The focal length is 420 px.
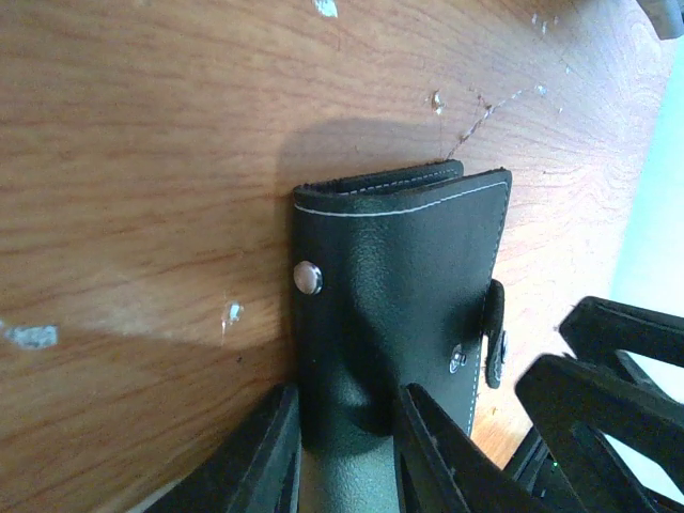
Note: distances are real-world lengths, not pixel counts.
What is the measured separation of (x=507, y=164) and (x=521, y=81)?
0.101 feet

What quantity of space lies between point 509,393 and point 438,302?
0.661 ft

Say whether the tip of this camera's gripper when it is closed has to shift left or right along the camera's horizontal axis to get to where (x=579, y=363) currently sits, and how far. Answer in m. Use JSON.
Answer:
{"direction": "right", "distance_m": 0.053}

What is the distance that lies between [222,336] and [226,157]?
0.03 m

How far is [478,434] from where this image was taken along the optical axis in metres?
0.24

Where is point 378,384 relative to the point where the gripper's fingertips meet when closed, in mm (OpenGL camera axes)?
(7, 8, 6)

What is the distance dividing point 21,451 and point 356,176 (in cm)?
7.5

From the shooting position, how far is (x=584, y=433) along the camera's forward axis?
0.09 meters

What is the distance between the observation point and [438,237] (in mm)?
94

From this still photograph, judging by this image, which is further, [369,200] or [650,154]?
[650,154]

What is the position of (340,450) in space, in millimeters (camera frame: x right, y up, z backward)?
(0, -42, -91)

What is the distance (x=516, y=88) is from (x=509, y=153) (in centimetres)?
2.4

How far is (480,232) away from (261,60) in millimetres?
72

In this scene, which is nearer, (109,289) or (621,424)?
(109,289)

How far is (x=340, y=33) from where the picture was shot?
0.271 ft

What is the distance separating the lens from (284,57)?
2.90 inches

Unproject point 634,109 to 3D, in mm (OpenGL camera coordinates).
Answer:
(266, 133, -372)

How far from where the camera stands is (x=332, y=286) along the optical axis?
0.08 m

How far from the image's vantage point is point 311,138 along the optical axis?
3.28 inches

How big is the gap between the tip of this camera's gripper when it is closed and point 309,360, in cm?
1.8

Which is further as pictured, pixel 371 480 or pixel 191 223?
pixel 371 480

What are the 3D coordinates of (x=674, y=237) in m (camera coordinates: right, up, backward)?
(0.451, 0.027, -0.554)

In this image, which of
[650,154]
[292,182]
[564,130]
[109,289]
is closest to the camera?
[109,289]

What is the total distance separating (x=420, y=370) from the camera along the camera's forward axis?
0.10m

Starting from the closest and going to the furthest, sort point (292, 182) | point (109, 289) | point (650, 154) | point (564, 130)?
point (109, 289)
point (292, 182)
point (564, 130)
point (650, 154)

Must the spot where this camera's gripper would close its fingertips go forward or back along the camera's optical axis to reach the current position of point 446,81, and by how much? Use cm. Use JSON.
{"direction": "forward", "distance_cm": 2.2}

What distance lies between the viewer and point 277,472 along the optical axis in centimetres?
7.6
